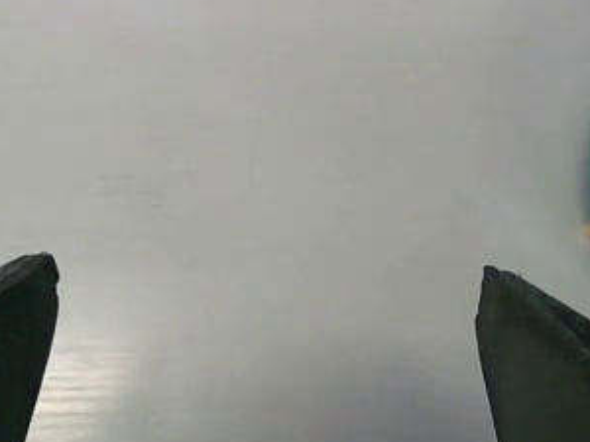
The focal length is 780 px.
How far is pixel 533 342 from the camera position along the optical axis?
0.112 metres

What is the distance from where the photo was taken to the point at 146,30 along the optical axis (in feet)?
1.116

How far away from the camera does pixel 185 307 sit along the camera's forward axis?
0.314 meters

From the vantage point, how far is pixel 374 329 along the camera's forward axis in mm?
323

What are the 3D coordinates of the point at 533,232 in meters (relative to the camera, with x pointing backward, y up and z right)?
(-0.342, -0.005, 0.106)

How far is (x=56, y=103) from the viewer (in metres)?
0.327

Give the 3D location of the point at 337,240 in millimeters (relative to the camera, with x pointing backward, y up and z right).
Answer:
(-330, -8, 18)

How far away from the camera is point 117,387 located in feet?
0.997

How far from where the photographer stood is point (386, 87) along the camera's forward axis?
0.349 metres

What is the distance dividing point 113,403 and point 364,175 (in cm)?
14.1

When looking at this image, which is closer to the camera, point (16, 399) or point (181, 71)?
point (16, 399)

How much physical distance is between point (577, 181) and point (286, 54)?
0.144m

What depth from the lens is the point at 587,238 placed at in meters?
0.345

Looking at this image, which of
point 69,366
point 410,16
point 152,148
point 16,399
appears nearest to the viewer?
point 16,399

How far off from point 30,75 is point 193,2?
7.9 cm

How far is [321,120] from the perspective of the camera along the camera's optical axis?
0.341 m

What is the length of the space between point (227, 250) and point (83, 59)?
105mm

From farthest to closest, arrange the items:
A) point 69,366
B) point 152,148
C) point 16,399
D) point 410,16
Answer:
point 410,16 → point 152,148 → point 69,366 → point 16,399

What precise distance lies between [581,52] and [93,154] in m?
0.232

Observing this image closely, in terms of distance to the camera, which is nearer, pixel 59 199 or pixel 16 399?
pixel 16 399

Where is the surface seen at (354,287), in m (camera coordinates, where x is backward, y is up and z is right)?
(-0.326, -0.028, 0.025)

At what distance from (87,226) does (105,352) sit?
5.2 cm

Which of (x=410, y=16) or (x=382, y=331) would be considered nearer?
(x=382, y=331)
